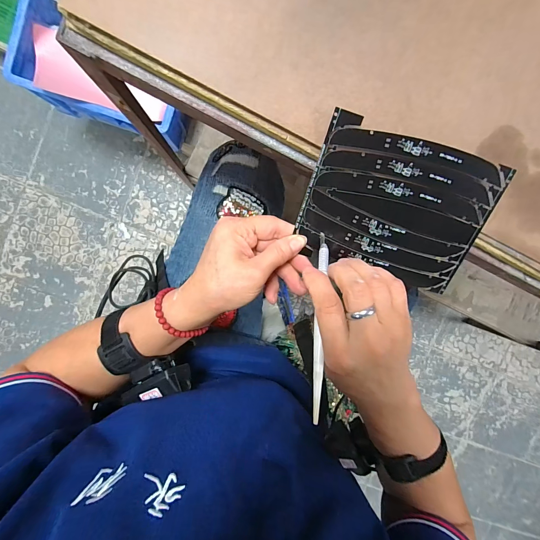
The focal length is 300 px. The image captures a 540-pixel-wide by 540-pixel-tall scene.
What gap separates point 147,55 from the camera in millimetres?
219

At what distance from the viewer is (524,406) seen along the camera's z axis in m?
1.13

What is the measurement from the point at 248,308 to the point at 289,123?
0.31 metres

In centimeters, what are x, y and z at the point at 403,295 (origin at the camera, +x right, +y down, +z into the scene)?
(10.4, 2.0, 23.1)

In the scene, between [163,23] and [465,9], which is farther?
[465,9]

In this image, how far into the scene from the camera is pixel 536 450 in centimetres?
115.0

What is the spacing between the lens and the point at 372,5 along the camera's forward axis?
0.761 ft

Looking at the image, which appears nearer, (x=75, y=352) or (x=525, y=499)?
(x=75, y=352)

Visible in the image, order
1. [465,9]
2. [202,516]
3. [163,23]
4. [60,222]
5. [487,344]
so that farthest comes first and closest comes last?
[487,344] > [60,222] > [465,9] > [163,23] > [202,516]

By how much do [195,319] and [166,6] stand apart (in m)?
0.24

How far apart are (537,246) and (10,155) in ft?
4.25

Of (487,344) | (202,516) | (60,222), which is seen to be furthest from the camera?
(487,344)

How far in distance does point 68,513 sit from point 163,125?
0.69 metres

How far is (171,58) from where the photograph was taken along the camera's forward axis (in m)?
0.22

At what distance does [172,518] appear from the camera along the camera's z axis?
0.17 m

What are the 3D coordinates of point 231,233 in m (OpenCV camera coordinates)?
(-0.031, -0.030, 0.242)

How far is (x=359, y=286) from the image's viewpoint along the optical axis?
8.18 inches

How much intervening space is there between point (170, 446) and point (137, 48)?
0.936ft

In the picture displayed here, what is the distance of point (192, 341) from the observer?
39.8 centimetres

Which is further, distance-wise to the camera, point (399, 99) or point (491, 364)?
point (491, 364)

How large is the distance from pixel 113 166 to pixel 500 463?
1779 millimetres

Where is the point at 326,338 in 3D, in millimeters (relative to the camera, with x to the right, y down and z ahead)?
(42, 50, 217)

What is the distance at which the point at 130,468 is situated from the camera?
0.18m
